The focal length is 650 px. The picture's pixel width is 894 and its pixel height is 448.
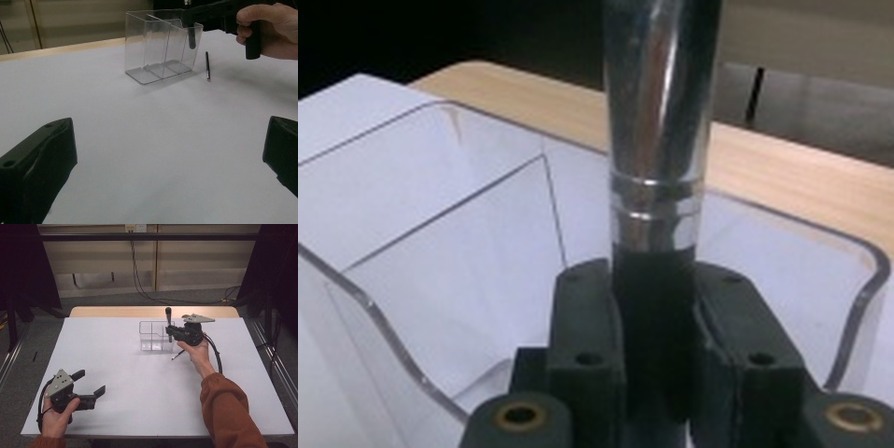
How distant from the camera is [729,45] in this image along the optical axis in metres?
1.506

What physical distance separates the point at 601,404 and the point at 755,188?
0.957ft

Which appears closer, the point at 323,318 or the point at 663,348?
the point at 663,348

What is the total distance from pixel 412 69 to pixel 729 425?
88.5 centimetres

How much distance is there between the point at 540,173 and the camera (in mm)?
155

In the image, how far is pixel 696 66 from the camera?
0.077m

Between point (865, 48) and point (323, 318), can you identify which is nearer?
point (323, 318)

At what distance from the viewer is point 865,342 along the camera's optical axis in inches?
4.05

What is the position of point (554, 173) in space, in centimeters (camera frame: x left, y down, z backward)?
(1.0, -1.2, -15.6)

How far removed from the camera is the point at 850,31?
1309 mm

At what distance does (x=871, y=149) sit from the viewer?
161.1cm

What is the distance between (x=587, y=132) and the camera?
1.390 ft

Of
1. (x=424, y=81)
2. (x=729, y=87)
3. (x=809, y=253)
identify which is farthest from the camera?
(x=729, y=87)

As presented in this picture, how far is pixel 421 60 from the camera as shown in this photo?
0.892 metres

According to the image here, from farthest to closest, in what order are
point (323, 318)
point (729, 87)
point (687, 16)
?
point (729, 87)
point (323, 318)
point (687, 16)

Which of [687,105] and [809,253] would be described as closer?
[687,105]

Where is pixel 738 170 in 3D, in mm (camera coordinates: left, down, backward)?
(-79, -29, -364)

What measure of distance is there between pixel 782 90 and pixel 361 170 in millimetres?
1919

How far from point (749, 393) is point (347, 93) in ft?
1.538

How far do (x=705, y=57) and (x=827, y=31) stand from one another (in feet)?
4.574

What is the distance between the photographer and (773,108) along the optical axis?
186.1cm

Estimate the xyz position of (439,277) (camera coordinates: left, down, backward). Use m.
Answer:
(0.037, 0.013, -0.149)

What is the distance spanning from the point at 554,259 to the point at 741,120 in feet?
5.661
